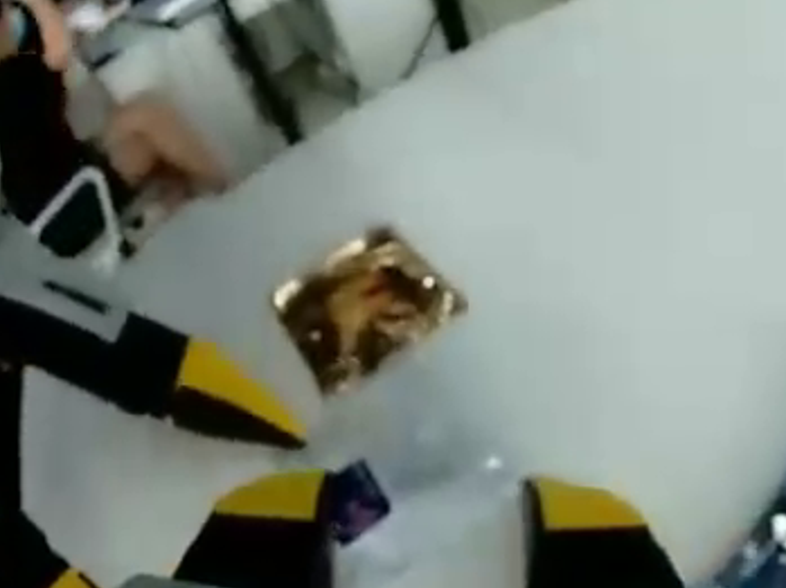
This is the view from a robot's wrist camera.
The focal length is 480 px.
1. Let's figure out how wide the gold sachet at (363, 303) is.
The real width of the gold sachet at (363, 303) is roughly 61 millimetres.
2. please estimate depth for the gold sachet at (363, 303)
Measured from the camera, the gold sachet at (363, 303) is 186 millimetres away.
